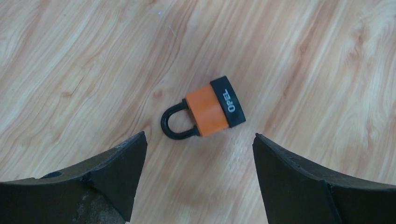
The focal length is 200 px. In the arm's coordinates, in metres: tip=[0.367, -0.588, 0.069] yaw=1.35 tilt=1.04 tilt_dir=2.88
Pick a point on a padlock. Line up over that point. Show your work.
Padlock: pixel (208, 111)
Going straight down, the gripper lands at: (196, 139)
Offset right in the image ≈ 0.009 m
Offset up in the image ≈ 0.024 m
Image right, in the arm's axes = (cos(yaw), sin(yaw)) = (cos(1.35), sin(1.35)) = (0.219, 0.976)
Image up, in the arm's axes = (-sin(yaw), cos(yaw)) = (-0.976, 0.219)
Move = offset right * image right + offset up * image up = 0.009 * (0.219, 0.976) + 0.024 * (-0.976, 0.219) = (-0.021, 0.014) m
New position = tip + move = (0.367, -0.588) + (-0.021, 0.014) = (0.346, -0.574) m
Length of the move = sqrt((-0.021)^2 + 0.014^2) = 0.025 m
Lined up already (within 0.02 m)? 0.025 >= 0.02, so no
